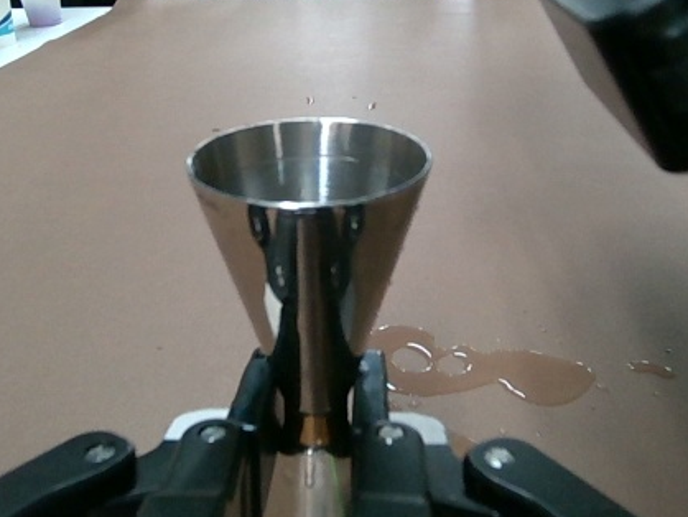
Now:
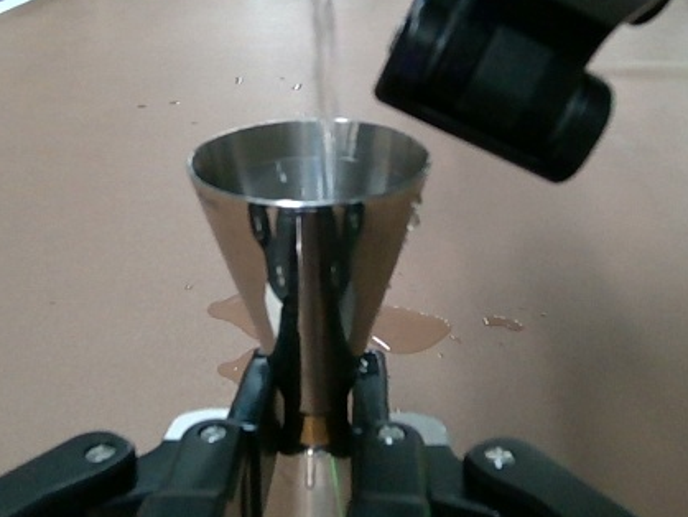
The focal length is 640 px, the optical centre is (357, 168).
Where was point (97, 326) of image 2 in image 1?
[212, 376]
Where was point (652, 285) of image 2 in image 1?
out of view
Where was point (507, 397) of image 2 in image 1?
[680, 459]
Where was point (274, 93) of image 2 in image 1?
[349, 113]
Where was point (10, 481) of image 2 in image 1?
on the gripper
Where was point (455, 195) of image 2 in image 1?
[564, 221]
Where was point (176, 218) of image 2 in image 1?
hidden
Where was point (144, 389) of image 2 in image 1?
hidden
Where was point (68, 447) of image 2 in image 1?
on the gripper
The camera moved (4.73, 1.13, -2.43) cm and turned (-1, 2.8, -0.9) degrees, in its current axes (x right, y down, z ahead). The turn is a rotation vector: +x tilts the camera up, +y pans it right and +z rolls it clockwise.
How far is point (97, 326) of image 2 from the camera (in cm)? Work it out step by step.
In image 1: (212, 376)
Lens distortion: small
With the camera's turn undone = (212, 376) rotated by (1, -2.8, 0.9) degrees = (176, 364)
Shift in x = 176 − 97 = 79 px
Pixels from centre = 176 − 357 = -181 px
Depth = (focal length × move right − pixels from centre × move ahead) ÷ shift = (640 × 4.73 − (-181) × (-2.43)) ÷ 79 = (3027.2 − 439.83) ÷ 79 = 2587.37 ÷ 79 = 32.8 cm
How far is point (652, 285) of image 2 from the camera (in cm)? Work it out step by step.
In image 1: out of view, so can't triangulate
Estimated depth ≈ 36.3 cm
